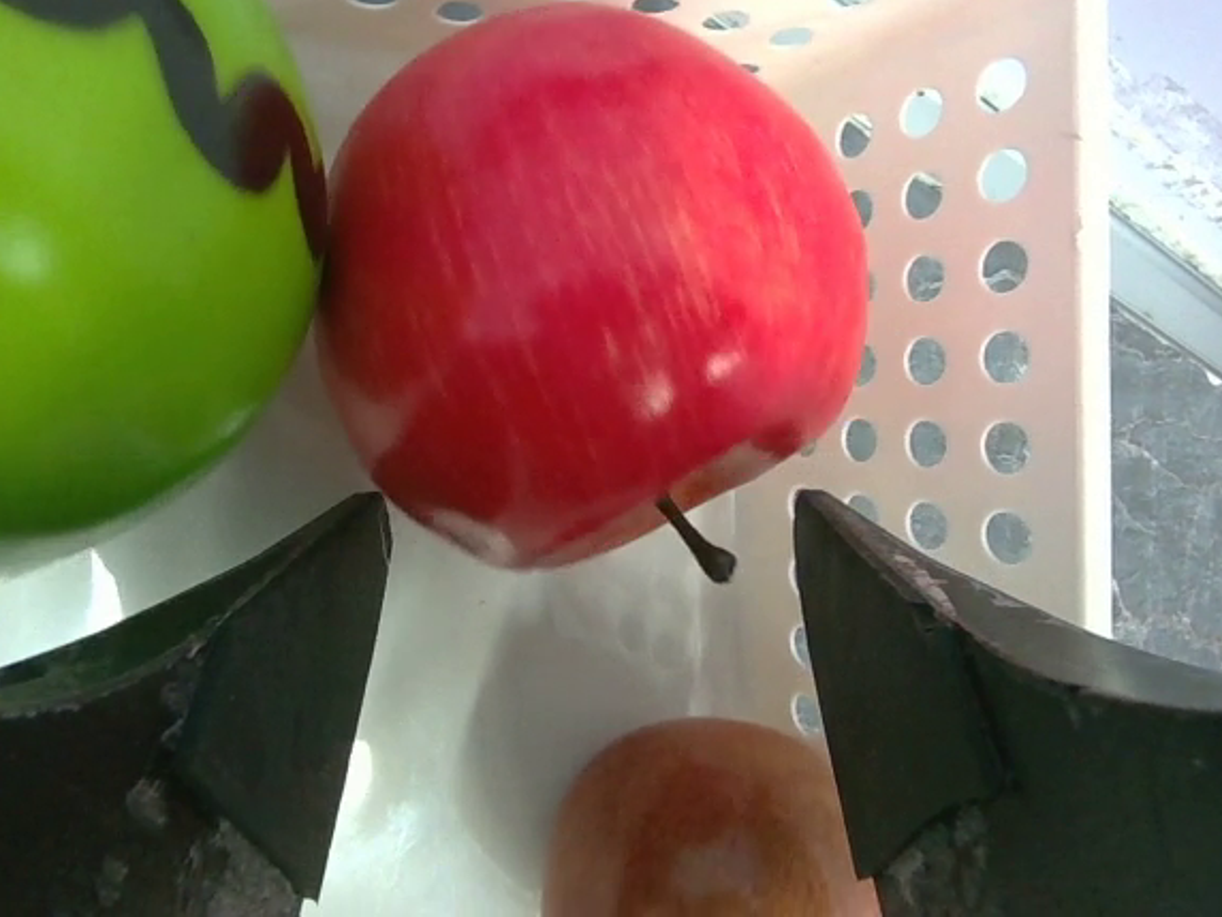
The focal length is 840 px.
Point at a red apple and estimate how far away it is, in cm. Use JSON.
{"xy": [594, 287], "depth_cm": 9.2}
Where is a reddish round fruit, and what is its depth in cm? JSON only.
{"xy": [699, 815], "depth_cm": 13.6}
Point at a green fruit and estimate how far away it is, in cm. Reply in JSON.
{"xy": [110, 263], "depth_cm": 7.1}
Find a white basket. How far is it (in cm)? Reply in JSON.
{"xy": [509, 676], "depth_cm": 16.7}
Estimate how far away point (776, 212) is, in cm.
9.8
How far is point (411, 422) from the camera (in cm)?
10.0
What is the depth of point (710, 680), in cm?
18.9
